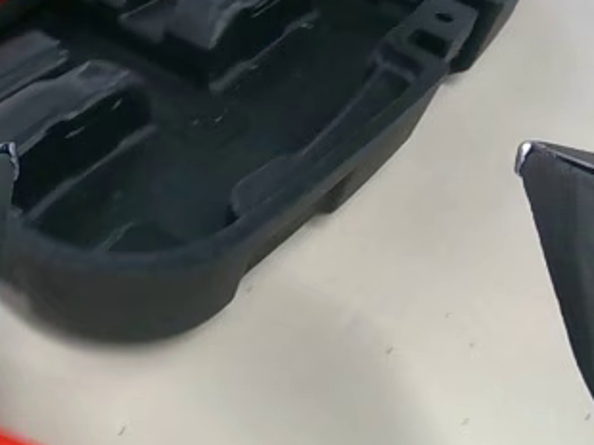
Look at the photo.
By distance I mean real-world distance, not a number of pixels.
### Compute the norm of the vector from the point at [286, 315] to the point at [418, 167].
6.1 cm

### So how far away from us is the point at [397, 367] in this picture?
15.5 cm

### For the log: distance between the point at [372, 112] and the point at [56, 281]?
8.2 cm

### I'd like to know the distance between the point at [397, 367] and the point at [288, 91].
8.4 cm

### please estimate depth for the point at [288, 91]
20.5 cm

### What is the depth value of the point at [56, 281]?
13.1 cm

